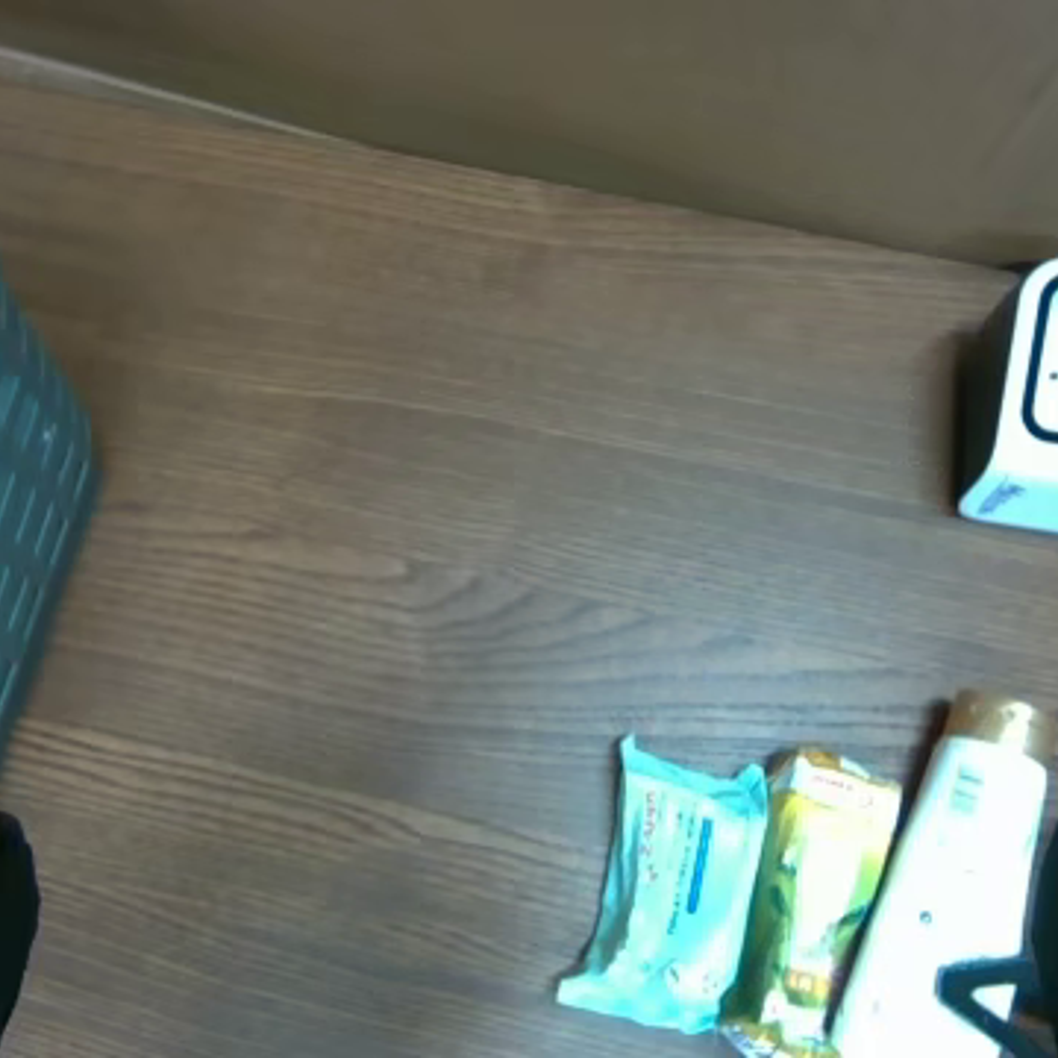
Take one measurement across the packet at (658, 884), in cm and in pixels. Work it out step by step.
True span ~ 6.6 cm
Edge pixels: (608, 872), (748, 907)
Span in the image = sqrt((748 - 608)**2 + (907 - 872)**2) = 144 px
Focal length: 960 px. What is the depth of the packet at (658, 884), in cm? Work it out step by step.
Depth = focal length * true span / span in the image = 960 * 6.6 / 144 = 44.0 cm
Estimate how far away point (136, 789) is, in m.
0.48
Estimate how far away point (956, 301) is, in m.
0.57
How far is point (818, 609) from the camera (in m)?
0.51
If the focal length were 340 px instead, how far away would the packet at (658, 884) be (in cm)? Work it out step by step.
Depth = focal length * true span / span in the image = 340 * 6.6 / 144 = 15.6 cm
